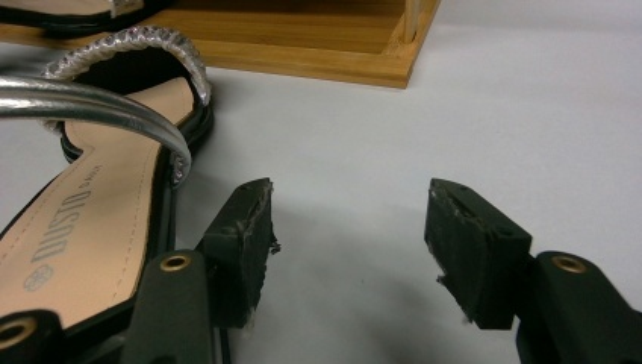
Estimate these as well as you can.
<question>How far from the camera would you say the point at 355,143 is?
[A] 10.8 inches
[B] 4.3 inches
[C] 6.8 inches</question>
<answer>C</answer>
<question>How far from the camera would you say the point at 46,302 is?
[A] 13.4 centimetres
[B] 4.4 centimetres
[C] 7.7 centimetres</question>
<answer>C</answer>
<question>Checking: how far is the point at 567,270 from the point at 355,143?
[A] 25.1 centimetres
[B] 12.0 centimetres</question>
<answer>B</answer>
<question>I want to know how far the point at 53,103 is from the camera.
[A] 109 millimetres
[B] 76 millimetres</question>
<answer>B</answer>
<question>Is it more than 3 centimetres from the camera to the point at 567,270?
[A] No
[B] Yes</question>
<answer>B</answer>
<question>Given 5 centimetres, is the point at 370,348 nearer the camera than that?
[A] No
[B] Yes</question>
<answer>A</answer>
